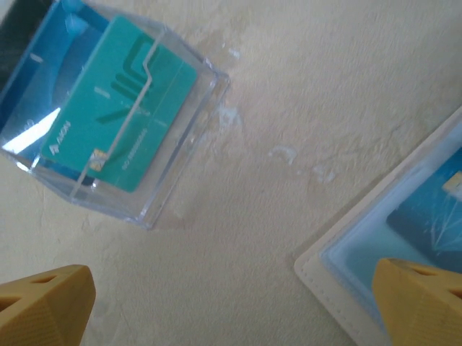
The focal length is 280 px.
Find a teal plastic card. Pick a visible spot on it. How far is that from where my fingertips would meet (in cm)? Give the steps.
Where the fingertips would meet: pixel (230, 273), depth ≈ 9.4 cm
Teal plastic card: pixel (119, 108), depth ≈ 15.9 cm
Ahead = object depth - fingertip depth = 15.9 - 9.4 = 6.5 cm
Right of the fingertips ≈ -6.2 cm
Down from the fingertips ≈ -7.0 cm
Straight-line distance = √(ahead² + right² + down²) = √(6.5² + (-6.2)² + (-7.0)²) = 11.4 cm
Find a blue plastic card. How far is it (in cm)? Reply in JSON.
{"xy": [36, 83], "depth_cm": 15.7}
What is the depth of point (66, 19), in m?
0.157
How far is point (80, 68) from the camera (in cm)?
16.2
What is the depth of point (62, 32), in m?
0.157
